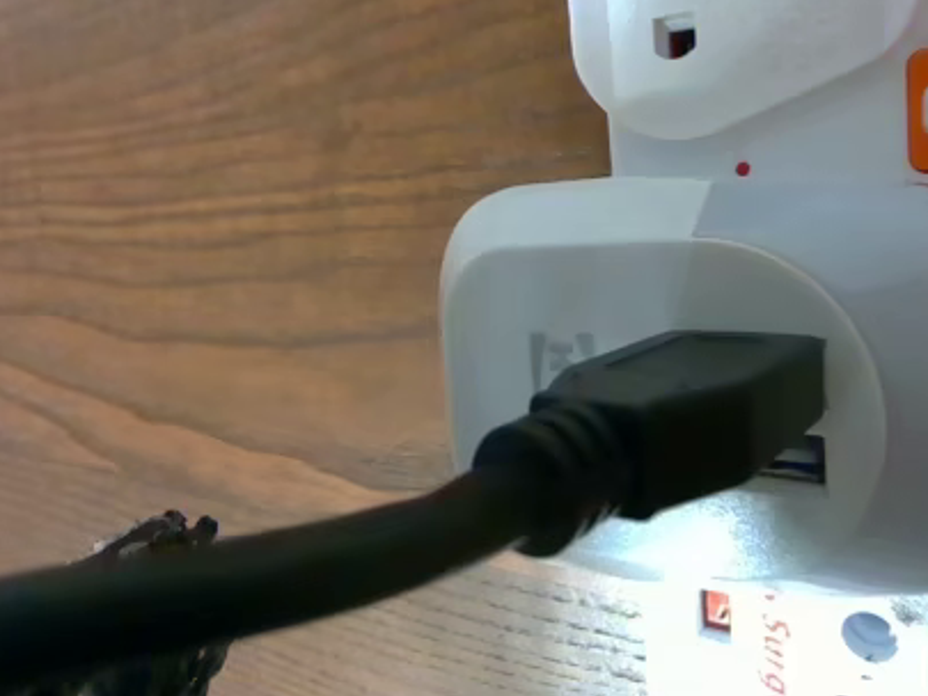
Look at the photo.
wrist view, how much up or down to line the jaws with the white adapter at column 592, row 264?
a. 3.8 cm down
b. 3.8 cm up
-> b
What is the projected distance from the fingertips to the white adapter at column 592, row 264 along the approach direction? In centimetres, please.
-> 0.5 cm.
